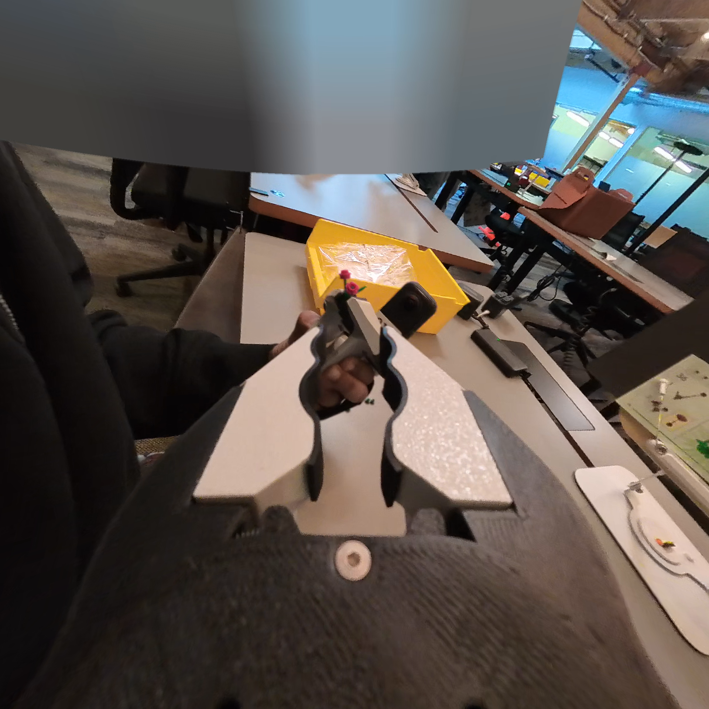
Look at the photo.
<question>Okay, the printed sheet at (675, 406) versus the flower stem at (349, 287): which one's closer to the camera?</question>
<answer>the flower stem</answer>
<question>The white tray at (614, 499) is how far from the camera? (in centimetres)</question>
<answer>48.0 cm</answer>
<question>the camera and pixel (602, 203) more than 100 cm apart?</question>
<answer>yep</answer>
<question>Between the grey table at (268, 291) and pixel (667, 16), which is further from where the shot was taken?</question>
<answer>pixel (667, 16)</answer>
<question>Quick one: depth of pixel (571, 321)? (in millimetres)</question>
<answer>2857 mm</answer>
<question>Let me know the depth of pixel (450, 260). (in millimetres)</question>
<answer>891 mm</answer>
